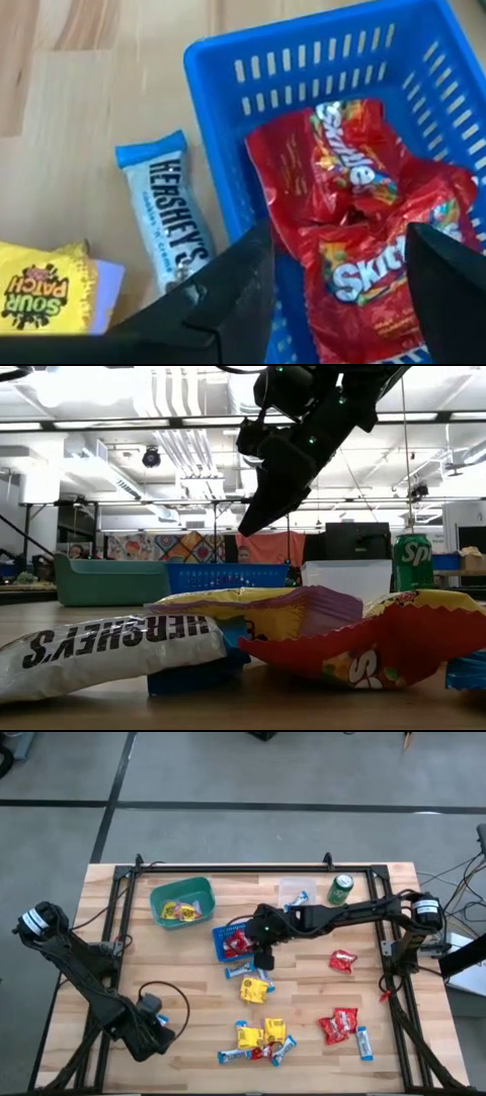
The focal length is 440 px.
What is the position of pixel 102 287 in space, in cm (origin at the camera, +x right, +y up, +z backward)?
(-5.4, -4.1, -18.2)

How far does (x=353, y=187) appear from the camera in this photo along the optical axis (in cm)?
17.9

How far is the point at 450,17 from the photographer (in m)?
0.17

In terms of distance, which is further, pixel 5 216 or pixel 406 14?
pixel 5 216

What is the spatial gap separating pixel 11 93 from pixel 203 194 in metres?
0.11

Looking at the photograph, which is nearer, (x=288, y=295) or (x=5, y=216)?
(x=288, y=295)

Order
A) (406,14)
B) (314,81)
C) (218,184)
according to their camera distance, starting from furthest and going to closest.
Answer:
(314,81) → (406,14) → (218,184)

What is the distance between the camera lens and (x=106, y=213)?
0.710 feet

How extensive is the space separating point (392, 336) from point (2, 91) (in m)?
0.22

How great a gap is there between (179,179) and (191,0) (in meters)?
0.11

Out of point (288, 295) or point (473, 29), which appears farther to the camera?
point (473, 29)

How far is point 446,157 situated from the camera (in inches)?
7.48

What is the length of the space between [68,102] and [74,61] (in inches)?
0.96

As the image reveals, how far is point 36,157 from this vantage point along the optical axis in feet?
0.75

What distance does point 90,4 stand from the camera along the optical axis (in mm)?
253

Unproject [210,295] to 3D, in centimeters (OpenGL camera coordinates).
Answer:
(-0.5, -1.8, -7.0)

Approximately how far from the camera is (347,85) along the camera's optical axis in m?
0.21

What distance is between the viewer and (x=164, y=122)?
0.748ft

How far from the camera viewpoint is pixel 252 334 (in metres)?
0.08

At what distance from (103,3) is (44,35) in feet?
0.12

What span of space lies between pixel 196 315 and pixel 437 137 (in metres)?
0.17

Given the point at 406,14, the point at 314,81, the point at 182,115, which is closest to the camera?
the point at 406,14

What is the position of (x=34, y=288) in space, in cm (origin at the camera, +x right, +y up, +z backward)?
(-7.8, -4.0, -18.0)
